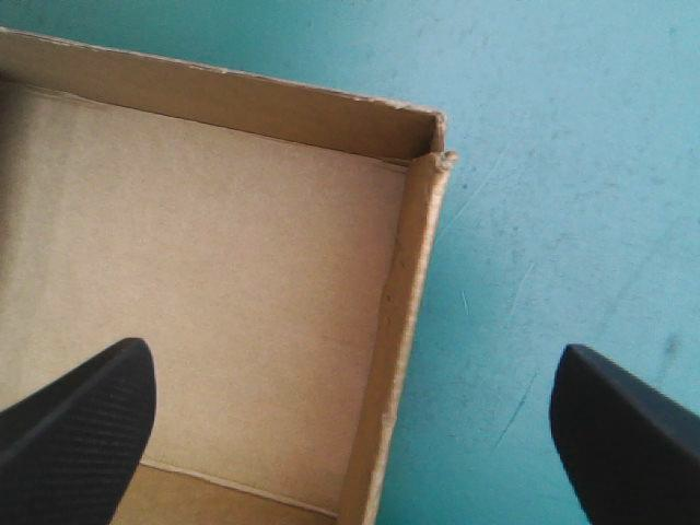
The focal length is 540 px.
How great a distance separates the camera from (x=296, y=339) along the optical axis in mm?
272

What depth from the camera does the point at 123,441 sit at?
0.107 metres

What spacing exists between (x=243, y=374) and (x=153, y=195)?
0.338 ft

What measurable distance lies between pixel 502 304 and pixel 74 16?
26.5 centimetres

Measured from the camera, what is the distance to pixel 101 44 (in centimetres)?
28.6

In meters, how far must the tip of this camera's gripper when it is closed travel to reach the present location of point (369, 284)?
0.146

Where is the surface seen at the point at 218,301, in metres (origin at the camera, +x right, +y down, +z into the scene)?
(-0.067, 0.033, 0.276)

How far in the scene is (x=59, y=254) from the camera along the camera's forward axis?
0.285 metres

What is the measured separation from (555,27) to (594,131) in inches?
2.09

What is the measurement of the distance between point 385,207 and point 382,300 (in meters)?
0.046

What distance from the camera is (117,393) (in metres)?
0.104

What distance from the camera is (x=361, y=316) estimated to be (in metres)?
0.268

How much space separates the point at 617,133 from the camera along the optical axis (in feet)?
0.838

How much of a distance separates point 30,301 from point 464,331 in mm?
224

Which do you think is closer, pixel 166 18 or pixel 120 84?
pixel 120 84

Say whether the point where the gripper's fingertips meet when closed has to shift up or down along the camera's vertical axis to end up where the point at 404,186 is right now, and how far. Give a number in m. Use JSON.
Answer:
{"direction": "up", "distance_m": 0.057}

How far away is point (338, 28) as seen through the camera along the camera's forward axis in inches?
10.68

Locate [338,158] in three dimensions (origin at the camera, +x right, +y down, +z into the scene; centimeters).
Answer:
(-0.5, -4.0, 27.0)

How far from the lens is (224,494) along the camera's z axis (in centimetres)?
27.0

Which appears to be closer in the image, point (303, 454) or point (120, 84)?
point (120, 84)

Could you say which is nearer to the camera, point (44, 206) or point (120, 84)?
point (120, 84)

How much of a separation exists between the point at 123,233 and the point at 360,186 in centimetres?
12.6

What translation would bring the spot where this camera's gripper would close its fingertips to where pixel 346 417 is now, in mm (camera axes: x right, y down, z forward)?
(-3, 57, 147)

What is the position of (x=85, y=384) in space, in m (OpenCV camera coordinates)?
(-0.046, 0.026, 0.095)

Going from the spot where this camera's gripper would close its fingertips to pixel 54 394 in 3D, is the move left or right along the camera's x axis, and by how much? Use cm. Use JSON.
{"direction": "left", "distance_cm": 5.1}
